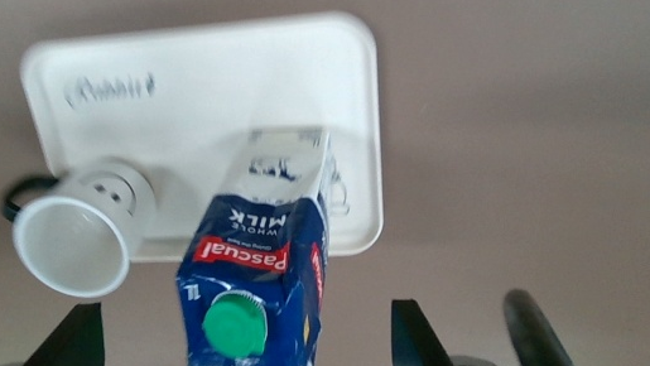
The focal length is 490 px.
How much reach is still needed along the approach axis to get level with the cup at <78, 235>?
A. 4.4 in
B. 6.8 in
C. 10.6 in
C
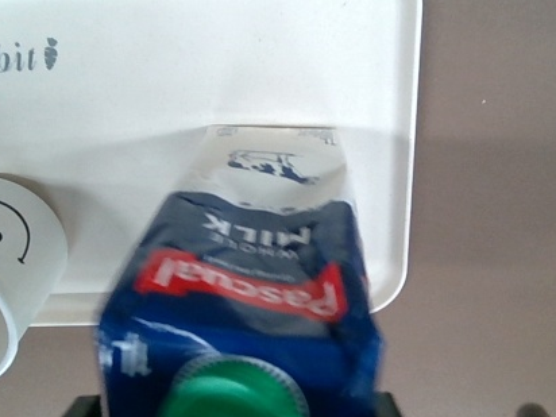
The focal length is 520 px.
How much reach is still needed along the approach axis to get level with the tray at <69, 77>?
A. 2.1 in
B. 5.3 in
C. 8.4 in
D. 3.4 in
B
